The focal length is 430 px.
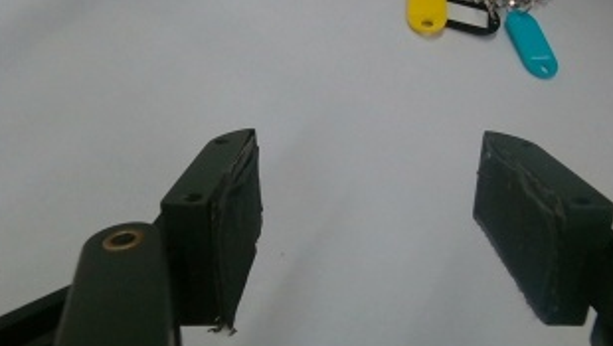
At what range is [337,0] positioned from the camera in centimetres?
23.5

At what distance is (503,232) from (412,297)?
8.4 cm

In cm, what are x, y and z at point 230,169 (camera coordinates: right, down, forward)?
(-1.5, -0.1, 8.9)

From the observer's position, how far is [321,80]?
21.1 centimetres

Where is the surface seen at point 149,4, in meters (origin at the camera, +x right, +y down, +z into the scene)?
(-0.077, -0.083, 0.217)

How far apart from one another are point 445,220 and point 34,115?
0.179 meters

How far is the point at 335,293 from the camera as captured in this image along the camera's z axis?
0.551 ft

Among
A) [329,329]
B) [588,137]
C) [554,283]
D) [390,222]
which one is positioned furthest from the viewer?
[588,137]

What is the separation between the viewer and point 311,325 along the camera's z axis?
0.532 ft

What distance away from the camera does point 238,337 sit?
157 mm

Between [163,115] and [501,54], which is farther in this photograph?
[501,54]

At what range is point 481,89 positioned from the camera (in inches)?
8.72

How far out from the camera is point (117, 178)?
17.7 centimetres

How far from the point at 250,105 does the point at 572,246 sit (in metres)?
0.152

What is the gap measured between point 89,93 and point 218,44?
6.1 cm

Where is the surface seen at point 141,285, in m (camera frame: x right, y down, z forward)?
(-0.024, 0.017, 0.066)

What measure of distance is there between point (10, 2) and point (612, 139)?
0.307 metres

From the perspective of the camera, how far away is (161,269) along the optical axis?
69 mm

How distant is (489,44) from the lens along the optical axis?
237 mm

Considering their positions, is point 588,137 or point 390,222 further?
point 588,137

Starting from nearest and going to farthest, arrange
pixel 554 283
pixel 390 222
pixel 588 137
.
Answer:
1. pixel 554 283
2. pixel 390 222
3. pixel 588 137

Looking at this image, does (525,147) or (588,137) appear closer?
(525,147)

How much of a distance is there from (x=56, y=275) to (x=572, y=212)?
0.538 ft
